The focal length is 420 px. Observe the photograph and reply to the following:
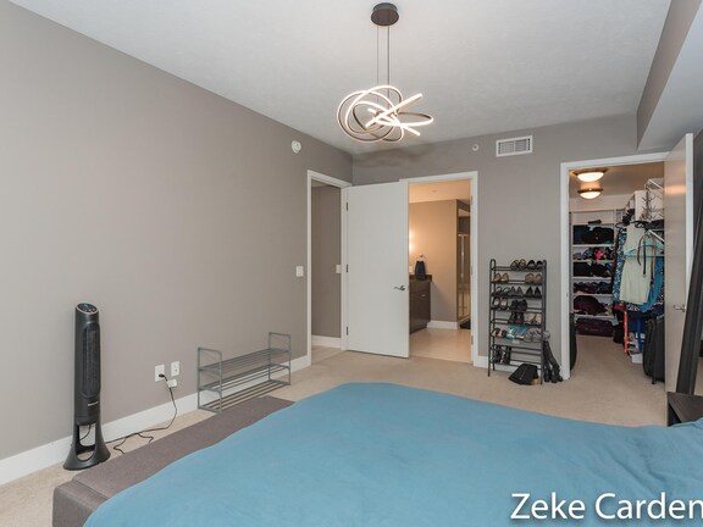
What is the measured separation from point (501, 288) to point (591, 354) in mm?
1921

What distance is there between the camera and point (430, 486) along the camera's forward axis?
1.15 metres

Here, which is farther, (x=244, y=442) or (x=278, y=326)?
(x=278, y=326)

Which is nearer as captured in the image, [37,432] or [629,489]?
[629,489]

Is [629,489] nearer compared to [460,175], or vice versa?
[629,489]

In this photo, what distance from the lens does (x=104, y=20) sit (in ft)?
8.49

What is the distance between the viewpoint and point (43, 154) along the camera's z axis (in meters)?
2.55

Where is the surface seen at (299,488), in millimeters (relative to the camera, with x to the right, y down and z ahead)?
(-143, 621, 1152)

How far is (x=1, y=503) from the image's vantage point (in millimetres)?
2177

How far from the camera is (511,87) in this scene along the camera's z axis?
11.7ft

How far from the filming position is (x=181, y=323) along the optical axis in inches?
134

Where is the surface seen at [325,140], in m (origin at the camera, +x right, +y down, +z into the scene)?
(-0.32, -1.51, 5.14)

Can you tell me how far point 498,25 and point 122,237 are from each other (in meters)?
2.90

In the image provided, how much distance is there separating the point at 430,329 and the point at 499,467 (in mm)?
6556

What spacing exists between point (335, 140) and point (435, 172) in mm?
1305

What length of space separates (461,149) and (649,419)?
10.8ft

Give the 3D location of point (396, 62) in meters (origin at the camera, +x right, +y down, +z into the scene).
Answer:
(0.34, -1.52, 3.15)

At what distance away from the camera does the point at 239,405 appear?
7.52 feet

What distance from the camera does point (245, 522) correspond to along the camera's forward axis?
1023mm

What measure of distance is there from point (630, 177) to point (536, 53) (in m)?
4.75

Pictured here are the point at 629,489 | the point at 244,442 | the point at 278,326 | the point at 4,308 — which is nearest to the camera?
the point at 629,489

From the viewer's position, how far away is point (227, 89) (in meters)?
3.62

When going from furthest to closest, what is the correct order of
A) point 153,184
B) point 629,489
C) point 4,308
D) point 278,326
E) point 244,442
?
point 278,326 > point 153,184 > point 4,308 > point 244,442 > point 629,489
